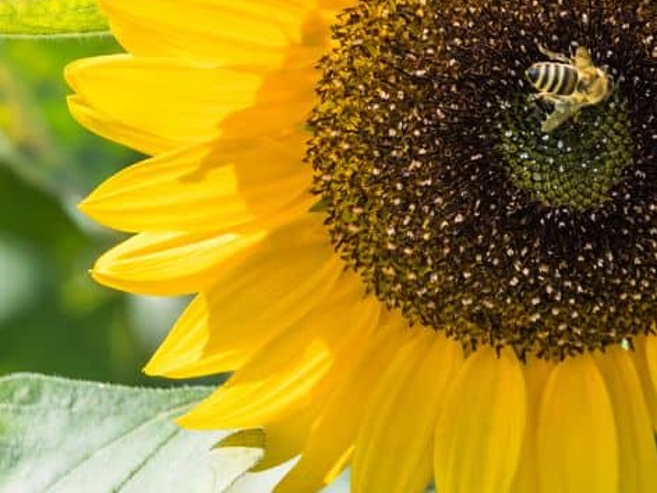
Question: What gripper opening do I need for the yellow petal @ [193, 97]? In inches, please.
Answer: 0.5 inches

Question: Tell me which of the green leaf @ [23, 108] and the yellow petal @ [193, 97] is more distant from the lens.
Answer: the green leaf

